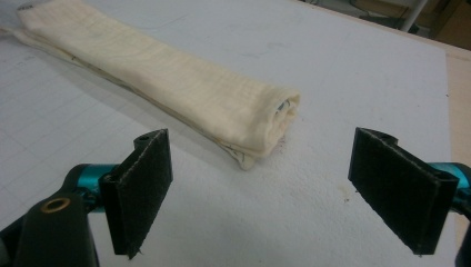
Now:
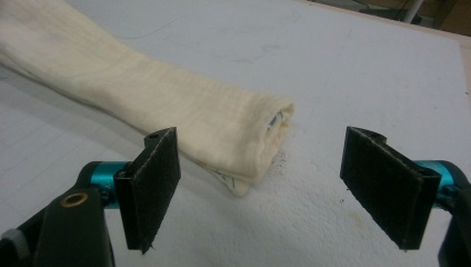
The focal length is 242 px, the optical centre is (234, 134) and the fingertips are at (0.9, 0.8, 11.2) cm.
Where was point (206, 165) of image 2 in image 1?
[220, 141]
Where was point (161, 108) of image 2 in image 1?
[184, 90]
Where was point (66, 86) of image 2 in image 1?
[103, 64]
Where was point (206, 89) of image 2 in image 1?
[223, 77]
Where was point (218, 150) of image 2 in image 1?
[232, 128]
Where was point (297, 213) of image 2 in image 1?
[293, 184]
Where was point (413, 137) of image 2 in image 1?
[397, 130]
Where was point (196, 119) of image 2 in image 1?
[213, 102]
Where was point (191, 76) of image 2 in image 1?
[210, 65]
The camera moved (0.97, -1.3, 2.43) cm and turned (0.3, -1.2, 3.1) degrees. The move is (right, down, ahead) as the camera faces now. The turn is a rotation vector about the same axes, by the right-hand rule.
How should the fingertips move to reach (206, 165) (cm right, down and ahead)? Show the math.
Same point in image 1: (220, 141)
Lens distortion: small
With the camera's turn undone = (220, 141) rotated by (-0.3, 1.2, -3.1) degrees = (226, 143)
Shift in y = 143 - 165 = -22 px
Pixels from centre = 143 - 134 = 9 px
Depth = (focal length * move down - pixels from centre * move ahead) / shift = (242 * (-1.3) - 9 * 2.43) / (-22) = (-314.6 - 21.87) / (-22) = -336.47 / (-22) = 15.3 cm
Right of the camera = (x - centre x) * depth / focal length = (206 - 234) * 15.3 / 242 = -1.8 cm
Down from the camera = (y - centre y) * depth / focal length = (165 - 134) * 15.3 / 242 = 2.0 cm
Offset = (right, down, depth) - fingertips = (-1.8, 2.0, 15.3) - (0.9, 0.8, 11.2) = (-2.7, 1.2, 4.1) cm
Between the fingers? no
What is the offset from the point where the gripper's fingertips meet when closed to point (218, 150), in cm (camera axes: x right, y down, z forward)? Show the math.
Same point in image 1: (232, 128)
Lens distortion: small
With the camera's turn undone = (232, 128) rotated by (-0.3, 1.2, -3.1) degrees = (237, 129)
Shift in y = 129 - 150 = -21 px
Pixels from centre = 129 - 134 = -5 px
Depth = (focal length * move down - pixels from centre * move ahead) / shift = (242 * (-1.3) - (-5) * 2.43) / (-21) = (-314.6 - (-12.15)) / (-21) = -302.45 / (-21) = 14.4 cm
Right of the camera = (x - centre x) * depth / focal length = (218 - 234) * 14.4 / 242 = -1.0 cm
Down from the camera = (y - centre y) * depth / focal length = (150 - 134) * 14.4 / 242 = 1.0 cm
Offset = (right, down, depth) - fingertips = (-1.0, 1.0, 14.4) - (0.9, 0.8, 11.2) = (-1.9, 0.2, 3.2) cm
Between the fingers? no
